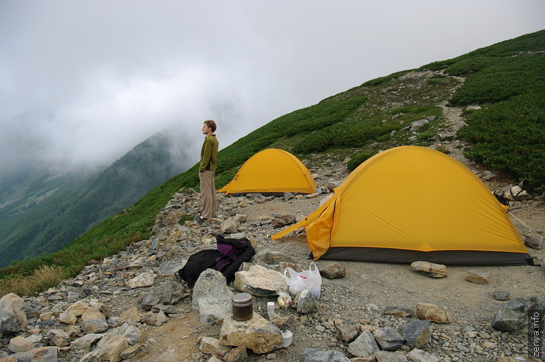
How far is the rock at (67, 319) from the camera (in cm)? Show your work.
Endpoints: (58, 316), (76, 320)
Actual size ≈ 28.3 cm
Size in the image = √((76 - 58)² + (320 - 316)²) = 18 px
Focal length ≈ 310 px
Distance = focal length · actual size / size in the image = 310 · 28.3 / 18 = 487.4 cm
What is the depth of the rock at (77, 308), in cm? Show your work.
Endpoints: (86, 302), (73, 316)
Actual size ≈ 29.5 cm
Size in the image = √((86 - 73)² + (316 - 302)²) = 19 px
Distance = focal length · actual size / size in the image = 310 · 29.5 / 19 = 481.3 cm
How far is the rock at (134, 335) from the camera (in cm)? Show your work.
Endpoints: (121, 334), (144, 334)
Actual size ≈ 29.3 cm
Size in the image = 144 - 121 = 23 px
Distance = focal length · actual size / size in the image = 310 · 29.3 / 23 = 394.9 cm
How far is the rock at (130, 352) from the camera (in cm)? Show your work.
Endpoints: (121, 358), (142, 344)
Actual size ≈ 30.0 cm
Size in the image = √((142 - 121)² + (358 - 344)²) = 25 px
Distance = focal length · actual size / size in the image = 310 · 30.0 / 25 = 372.0 cm
